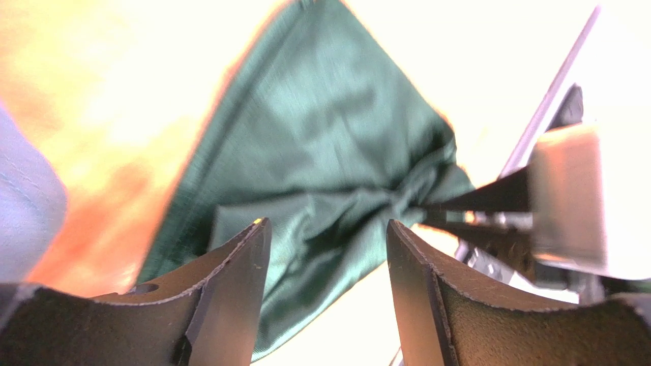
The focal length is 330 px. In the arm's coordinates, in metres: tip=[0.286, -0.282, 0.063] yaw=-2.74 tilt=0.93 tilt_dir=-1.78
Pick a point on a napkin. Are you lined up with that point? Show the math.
Napkin: at (328, 145)
Going straight down, the gripper lands at: (276, 208)
Gap right in the picture ≈ 0.042 m
Gap up in the picture ≈ 0.035 m
Picture right, in the arm's axes = (cos(yaw), sin(yaw)) = (cos(-2.74), sin(-2.74)) = (-0.920, -0.391)
Picture up, in the arm's axes = (-sin(yaw), cos(yaw)) = (0.391, -0.920)
Move = gap right × picture right + gap up × picture up = 0.042 × (-0.920, -0.391) + 0.035 × (0.391, -0.920) = (-0.025, -0.049) m
Goal = tip + move = (0.286, -0.282) + (-0.025, -0.049) = (0.261, -0.331) m
Length of the move = √((-0.025)² + (-0.049)²) = 0.055 m
Lined up (within 0.02 m)? 0.055 ≥ 0.02, so no
